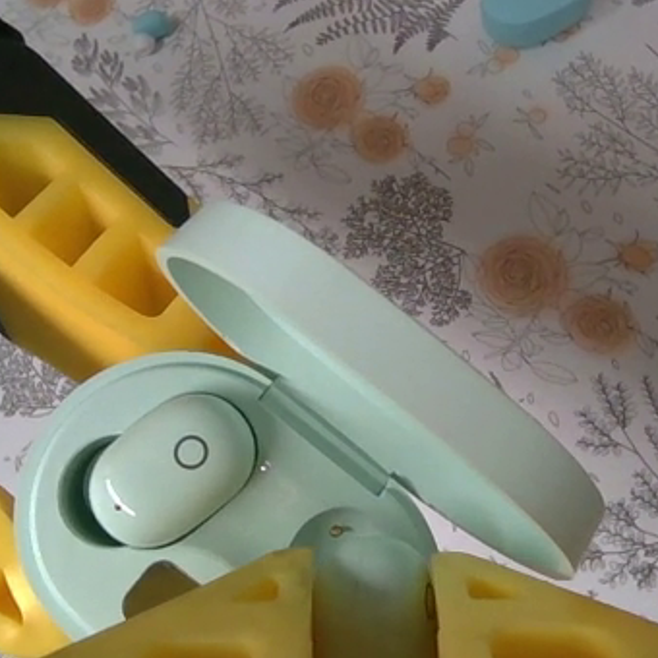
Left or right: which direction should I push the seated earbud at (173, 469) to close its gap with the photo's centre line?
right
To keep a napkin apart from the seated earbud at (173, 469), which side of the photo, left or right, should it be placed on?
right
